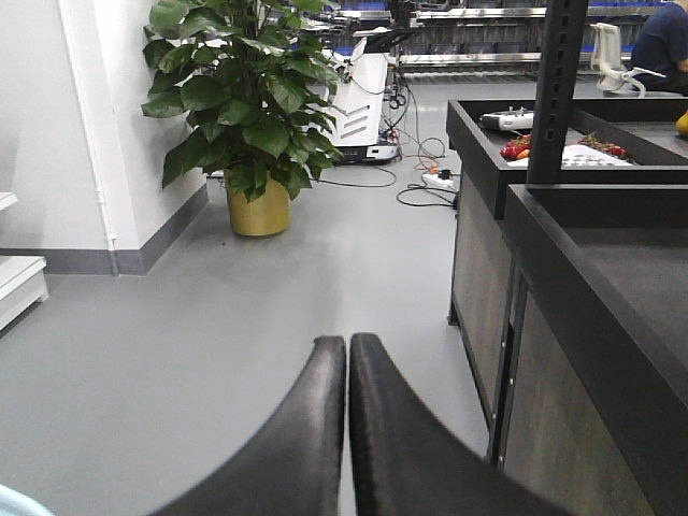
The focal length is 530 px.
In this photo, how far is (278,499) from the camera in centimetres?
6.1

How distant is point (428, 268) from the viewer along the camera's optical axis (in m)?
2.289

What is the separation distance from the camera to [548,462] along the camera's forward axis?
0.853 meters

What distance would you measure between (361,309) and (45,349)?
1076mm

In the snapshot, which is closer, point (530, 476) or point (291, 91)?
point (530, 476)

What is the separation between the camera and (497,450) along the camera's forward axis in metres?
1.216

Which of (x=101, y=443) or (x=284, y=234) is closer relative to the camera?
(x=101, y=443)

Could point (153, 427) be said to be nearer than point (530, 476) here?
No

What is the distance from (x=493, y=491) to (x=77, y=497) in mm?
1451

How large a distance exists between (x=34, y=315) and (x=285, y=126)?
3.959 feet

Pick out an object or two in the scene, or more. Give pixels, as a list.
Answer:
- basket [9, 501]

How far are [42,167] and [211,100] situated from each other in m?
0.699

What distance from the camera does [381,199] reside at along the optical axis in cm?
309.0

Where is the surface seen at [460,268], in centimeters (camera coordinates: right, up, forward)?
(38.2, -8.7, 169.9)

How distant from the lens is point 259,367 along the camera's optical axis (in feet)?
5.492

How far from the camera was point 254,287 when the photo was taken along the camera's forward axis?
7.018 ft

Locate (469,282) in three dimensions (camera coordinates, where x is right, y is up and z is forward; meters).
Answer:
(0.376, -0.121, 1.563)

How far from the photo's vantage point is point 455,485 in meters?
0.064
